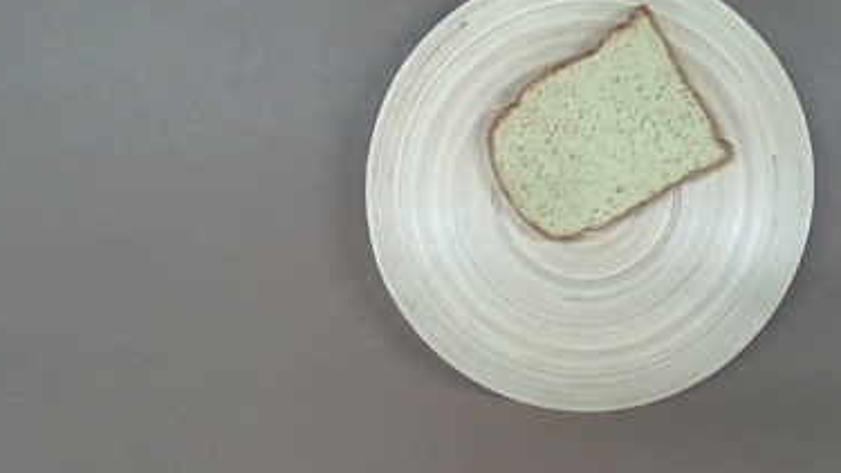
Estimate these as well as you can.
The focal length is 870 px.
Determine which object is narrower in real life: the bread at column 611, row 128 or the plate at column 611, row 319.
a) the bread b) the plate

a

When the bread is moved to the plate at column 611, row 319, is the motion up or down in the image?
a) up b) down

b

